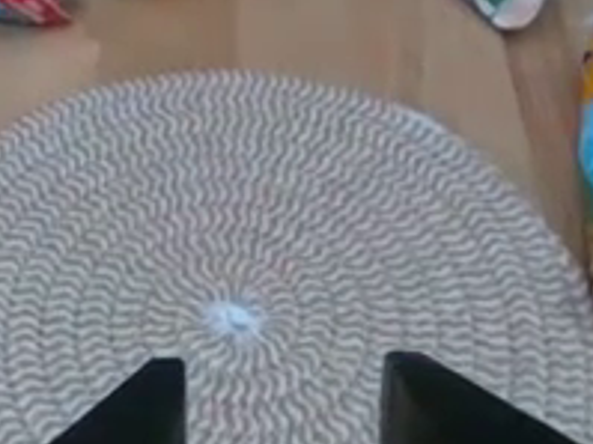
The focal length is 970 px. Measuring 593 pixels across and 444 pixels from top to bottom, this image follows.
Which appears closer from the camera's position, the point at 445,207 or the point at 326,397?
the point at 326,397

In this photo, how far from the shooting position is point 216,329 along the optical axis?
0.257 metres

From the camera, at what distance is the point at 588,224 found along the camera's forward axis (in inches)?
11.61

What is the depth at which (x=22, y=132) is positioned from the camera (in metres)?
0.294

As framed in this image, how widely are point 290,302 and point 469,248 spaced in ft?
0.181

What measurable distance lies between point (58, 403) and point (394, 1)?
7.88 inches

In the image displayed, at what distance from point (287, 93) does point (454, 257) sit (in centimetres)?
7.8

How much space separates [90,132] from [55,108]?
1.6cm

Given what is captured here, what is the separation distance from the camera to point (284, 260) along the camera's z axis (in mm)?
273

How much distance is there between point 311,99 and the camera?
0.314m

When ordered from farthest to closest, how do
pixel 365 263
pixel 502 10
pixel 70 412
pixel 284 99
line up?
pixel 502 10 → pixel 284 99 → pixel 365 263 → pixel 70 412

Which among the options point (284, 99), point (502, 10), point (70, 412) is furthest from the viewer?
point (502, 10)

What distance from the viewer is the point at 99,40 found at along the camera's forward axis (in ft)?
1.088

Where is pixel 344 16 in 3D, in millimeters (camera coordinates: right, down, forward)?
(16, -74, 353)

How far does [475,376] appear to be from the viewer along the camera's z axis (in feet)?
0.843

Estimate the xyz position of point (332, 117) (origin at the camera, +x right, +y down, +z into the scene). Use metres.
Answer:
(0.010, -0.033, 0.309)

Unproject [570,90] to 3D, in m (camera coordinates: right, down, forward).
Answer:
(0.091, -0.044, 0.341)

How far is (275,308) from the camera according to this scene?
26.3 centimetres

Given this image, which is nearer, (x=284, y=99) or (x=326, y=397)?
(x=326, y=397)

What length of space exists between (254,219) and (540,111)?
11.2cm

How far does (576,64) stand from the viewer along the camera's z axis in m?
0.351

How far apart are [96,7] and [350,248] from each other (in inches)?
5.37
